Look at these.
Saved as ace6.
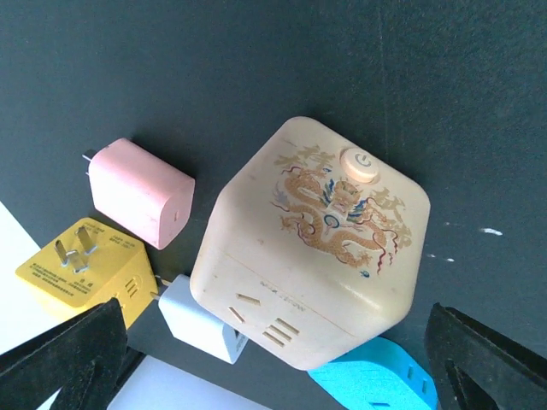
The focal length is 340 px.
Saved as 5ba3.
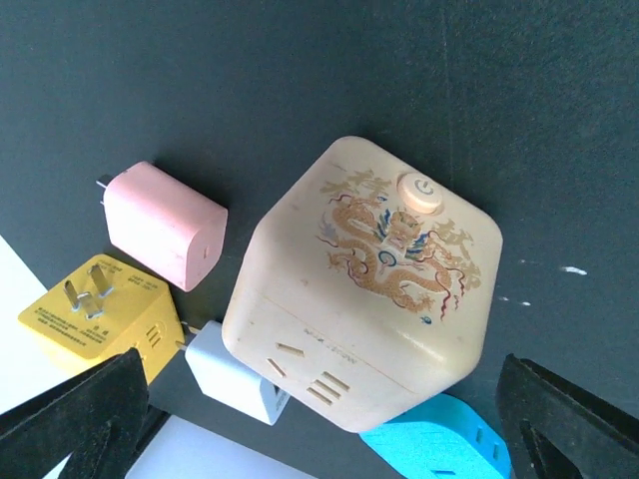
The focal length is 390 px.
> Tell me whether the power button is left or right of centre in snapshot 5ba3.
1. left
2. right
2
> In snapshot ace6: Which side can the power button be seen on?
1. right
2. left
1
